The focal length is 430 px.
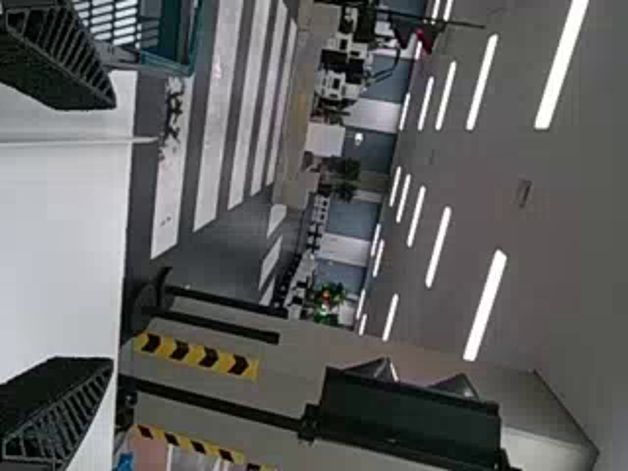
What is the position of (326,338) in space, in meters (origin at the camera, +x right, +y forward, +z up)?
(0.084, 3.097, -0.744)

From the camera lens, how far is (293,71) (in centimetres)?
635.6

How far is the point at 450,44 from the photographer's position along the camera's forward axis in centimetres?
894.2

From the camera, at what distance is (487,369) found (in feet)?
10.076

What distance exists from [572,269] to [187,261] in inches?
108.41

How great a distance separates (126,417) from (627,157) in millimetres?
3439

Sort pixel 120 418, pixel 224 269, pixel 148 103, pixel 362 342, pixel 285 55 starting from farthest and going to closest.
pixel 285 55 → pixel 224 269 → pixel 362 342 → pixel 120 418 → pixel 148 103

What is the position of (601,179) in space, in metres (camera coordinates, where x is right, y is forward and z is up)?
(1.852, 2.919, 0.364)

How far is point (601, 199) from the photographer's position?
9.433ft

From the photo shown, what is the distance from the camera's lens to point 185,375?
8.391 ft

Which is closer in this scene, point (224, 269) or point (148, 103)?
point (148, 103)

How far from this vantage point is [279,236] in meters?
8.664

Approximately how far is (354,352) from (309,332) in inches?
14.07

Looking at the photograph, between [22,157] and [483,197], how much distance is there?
5209mm

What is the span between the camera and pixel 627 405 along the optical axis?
7.534 feet

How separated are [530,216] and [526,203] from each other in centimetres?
19.5

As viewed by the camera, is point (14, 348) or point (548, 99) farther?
point (548, 99)

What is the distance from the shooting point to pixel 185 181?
115.54 inches

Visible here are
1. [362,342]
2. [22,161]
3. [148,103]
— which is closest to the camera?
[22,161]

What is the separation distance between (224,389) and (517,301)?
8.432 ft

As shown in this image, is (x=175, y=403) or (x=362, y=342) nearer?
(x=175, y=403)

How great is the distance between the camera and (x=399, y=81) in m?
14.391

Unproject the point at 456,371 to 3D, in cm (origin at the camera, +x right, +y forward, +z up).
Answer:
(95.0, 296.6, -92.2)
